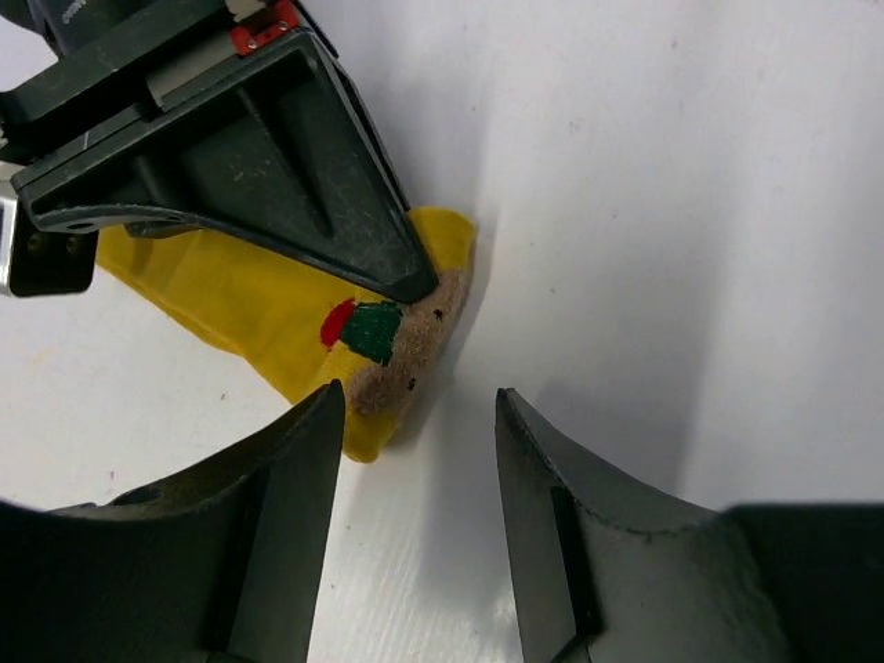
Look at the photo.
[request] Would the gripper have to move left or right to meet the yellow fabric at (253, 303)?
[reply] Left.
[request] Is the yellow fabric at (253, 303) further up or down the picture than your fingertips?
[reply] Up.
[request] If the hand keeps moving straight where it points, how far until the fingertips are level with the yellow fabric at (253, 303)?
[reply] 6.1 cm.
